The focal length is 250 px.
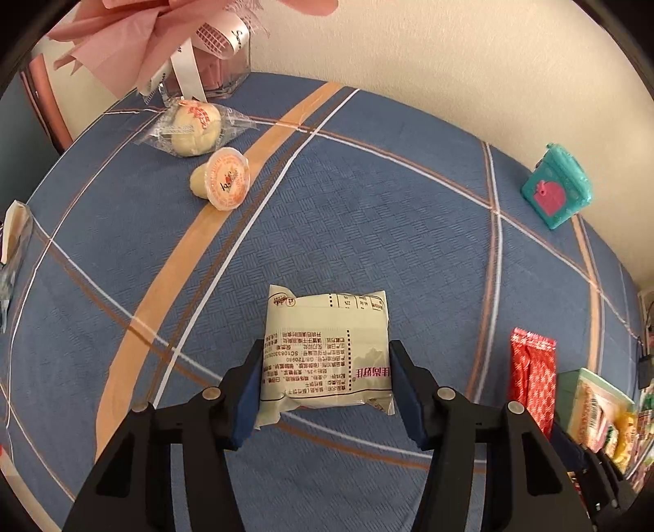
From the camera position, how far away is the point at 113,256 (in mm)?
150

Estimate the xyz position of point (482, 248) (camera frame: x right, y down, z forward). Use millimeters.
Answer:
(136, -29, 187)

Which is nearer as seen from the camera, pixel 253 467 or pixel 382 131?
pixel 253 467

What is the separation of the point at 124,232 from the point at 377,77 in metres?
0.383

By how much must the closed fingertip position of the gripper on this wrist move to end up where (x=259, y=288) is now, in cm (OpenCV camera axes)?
(-4.2, -3.0, 2.6)

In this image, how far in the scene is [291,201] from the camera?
183mm

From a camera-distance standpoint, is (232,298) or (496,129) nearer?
(232,298)

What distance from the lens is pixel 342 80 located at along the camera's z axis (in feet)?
0.978

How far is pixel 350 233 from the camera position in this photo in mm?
177

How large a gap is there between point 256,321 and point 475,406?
0.126 meters

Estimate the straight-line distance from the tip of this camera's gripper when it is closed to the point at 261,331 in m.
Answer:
0.042

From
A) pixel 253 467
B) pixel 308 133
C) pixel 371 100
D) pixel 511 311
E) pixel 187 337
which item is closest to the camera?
pixel 253 467

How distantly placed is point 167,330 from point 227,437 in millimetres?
107

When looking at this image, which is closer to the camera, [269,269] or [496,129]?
[269,269]

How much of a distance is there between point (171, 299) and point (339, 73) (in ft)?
1.257

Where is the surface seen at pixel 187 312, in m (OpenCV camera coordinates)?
(-0.090, 0.020, 0.145)

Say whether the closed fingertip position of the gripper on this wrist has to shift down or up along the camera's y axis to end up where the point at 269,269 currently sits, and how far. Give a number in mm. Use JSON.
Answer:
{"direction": "up", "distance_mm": 43}

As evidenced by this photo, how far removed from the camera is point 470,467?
0.043 m

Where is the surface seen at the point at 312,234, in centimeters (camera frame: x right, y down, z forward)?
(-0.9, -3.3, 17.5)

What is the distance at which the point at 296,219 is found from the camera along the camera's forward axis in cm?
17.8

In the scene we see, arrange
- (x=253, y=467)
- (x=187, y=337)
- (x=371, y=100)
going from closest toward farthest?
(x=253, y=467)
(x=187, y=337)
(x=371, y=100)

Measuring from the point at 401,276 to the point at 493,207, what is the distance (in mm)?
146

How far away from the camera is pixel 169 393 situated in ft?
0.405

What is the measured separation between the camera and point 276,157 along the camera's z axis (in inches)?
7.88

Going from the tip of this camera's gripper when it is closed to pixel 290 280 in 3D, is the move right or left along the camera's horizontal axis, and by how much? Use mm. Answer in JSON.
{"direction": "left", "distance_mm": 23}

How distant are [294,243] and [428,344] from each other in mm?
114

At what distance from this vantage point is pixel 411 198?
7.75 inches
